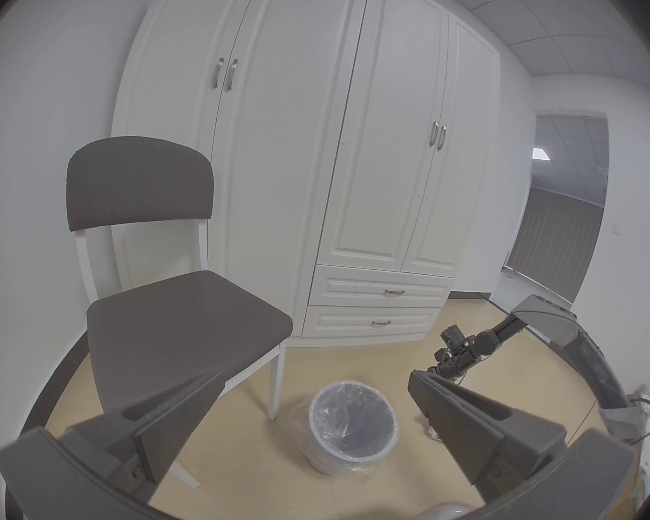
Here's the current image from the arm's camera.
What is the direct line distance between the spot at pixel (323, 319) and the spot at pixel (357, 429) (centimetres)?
47.9 cm.
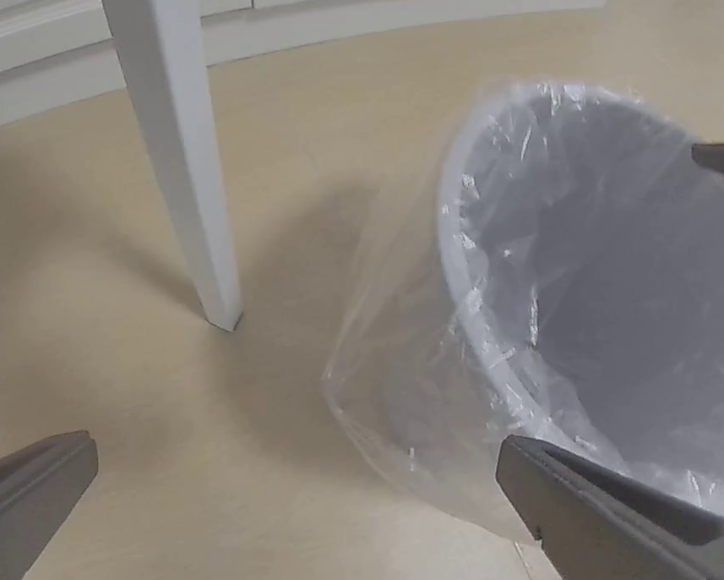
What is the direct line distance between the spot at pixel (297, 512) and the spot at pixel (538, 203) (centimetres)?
29.0 cm.
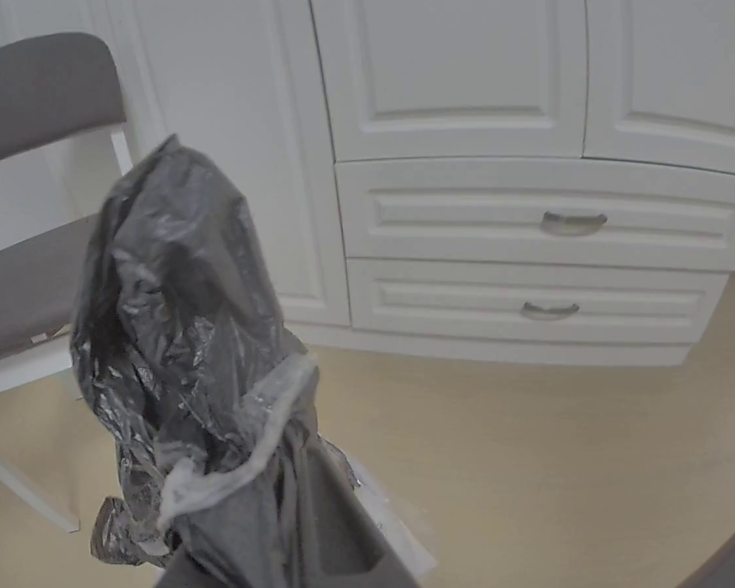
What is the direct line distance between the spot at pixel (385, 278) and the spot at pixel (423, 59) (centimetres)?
39.1 cm.
